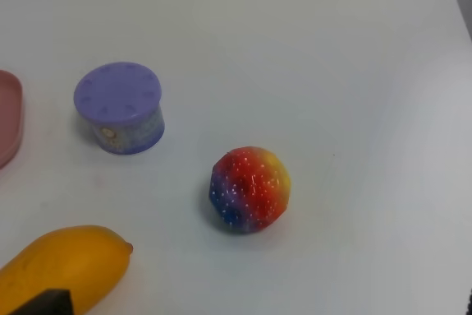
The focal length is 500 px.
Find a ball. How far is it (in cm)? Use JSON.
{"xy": [250, 180], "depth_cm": 38.1}
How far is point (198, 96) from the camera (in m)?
0.525
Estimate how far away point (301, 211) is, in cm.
43.6
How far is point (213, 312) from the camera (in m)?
0.379
